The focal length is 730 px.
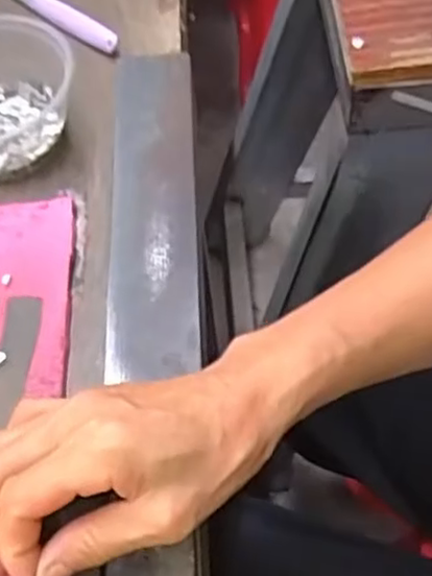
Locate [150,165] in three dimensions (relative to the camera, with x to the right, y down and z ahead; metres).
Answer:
(-0.039, -0.074, 0.438)

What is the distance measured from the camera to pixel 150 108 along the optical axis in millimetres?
461

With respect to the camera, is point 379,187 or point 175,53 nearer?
point 175,53

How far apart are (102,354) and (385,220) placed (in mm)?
371

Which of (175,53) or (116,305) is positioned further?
(175,53)

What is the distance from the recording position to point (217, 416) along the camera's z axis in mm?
295

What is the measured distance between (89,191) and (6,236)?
0.190 feet

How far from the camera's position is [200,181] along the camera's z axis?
1.293 meters

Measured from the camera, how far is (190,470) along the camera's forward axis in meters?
0.282

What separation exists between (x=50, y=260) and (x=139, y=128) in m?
0.109

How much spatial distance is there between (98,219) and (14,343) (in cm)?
9.3

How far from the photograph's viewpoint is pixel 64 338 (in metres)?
0.375

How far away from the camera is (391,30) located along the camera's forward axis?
549 millimetres

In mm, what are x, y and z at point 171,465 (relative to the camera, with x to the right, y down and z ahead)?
(-17, 68, 278)

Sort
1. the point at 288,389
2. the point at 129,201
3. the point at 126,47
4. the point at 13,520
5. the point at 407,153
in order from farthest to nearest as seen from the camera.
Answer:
the point at 407,153
the point at 126,47
the point at 129,201
the point at 288,389
the point at 13,520

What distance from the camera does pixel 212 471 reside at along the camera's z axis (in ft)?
0.939

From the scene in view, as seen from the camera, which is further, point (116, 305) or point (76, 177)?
point (76, 177)

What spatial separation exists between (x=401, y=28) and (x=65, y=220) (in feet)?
0.993

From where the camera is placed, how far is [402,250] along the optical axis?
351mm

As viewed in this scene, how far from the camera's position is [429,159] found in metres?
0.614

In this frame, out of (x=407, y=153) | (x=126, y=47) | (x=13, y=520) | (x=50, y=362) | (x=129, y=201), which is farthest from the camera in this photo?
(x=407, y=153)

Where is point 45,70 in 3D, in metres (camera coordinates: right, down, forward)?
(-0.107, -0.136, 0.454)

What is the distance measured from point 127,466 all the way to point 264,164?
812 mm
